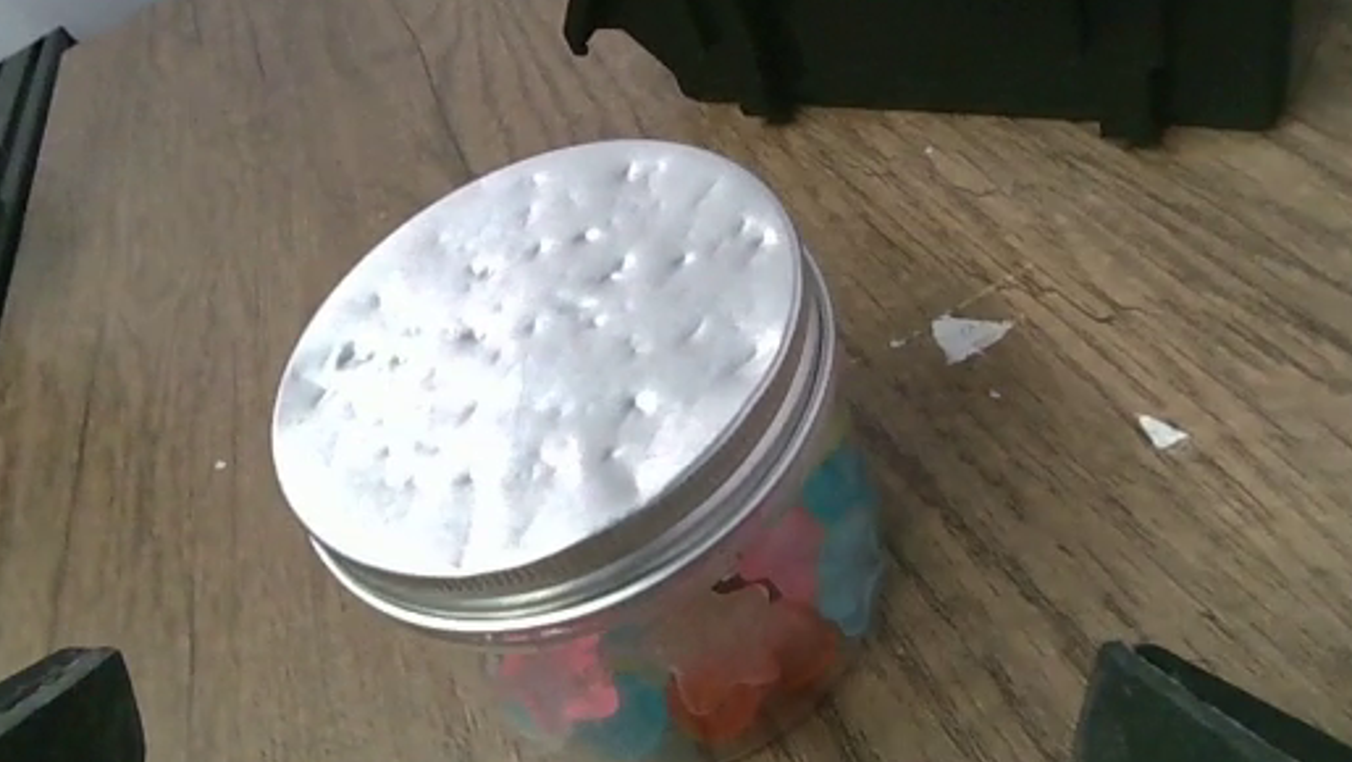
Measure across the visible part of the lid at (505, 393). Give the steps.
Real span ≈ 7.9 cm
Edge pixels: (310, 529), (778, 204)
Apparent span = √((778 − 310)² + (529 − 204)²) = 570 px
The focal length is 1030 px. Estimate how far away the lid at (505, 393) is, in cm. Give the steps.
Depth = focal length × real span ÷ apparent span = 1030 × 7.9 ÷ 570 = 14.3 cm
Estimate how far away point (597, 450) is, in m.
0.128
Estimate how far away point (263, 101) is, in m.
0.420
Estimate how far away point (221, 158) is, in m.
0.399
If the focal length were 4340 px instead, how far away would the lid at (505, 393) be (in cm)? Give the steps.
Depth = focal length × real span ÷ apparent span = 4340 × 7.9 ÷ 570 = 60.2 cm
